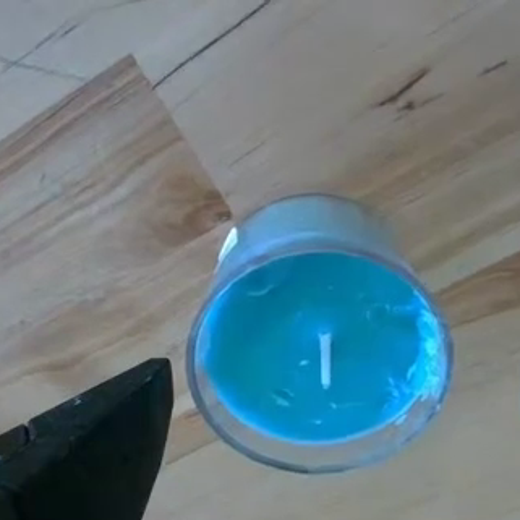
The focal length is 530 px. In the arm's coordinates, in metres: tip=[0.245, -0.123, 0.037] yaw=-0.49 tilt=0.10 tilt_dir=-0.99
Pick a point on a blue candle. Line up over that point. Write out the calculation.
Blue candle: at (321, 349)
Where the gripper would land: (345, 386)
Error right in the picture ~ -0.005 m
Error up in the picture ~ 0.007 m
Picture right, in the arm's axes = (cos(yaw), sin(yaw)) = (cos(-0.49), sin(-0.49)) = (0.882, -0.471)
Picture up, in the arm's axes = (-sin(yaw), cos(yaw)) = (0.471, 0.882)
Move = error right * picture right + error up * picture up = -0.005 * (0.882, -0.471) + 0.007 * (0.471, 0.882) = (-0.001, 0.009) m
New position = tip + move = (0.245, -0.123) + (-0.001, 0.009) = (0.244, -0.114) m
Distance to move = sqrt((-0.001)**2 + 0.009**2) = 0.009 m
Lined up to begin with (within 0.02 m)? 0.009 < 0.02, so yes
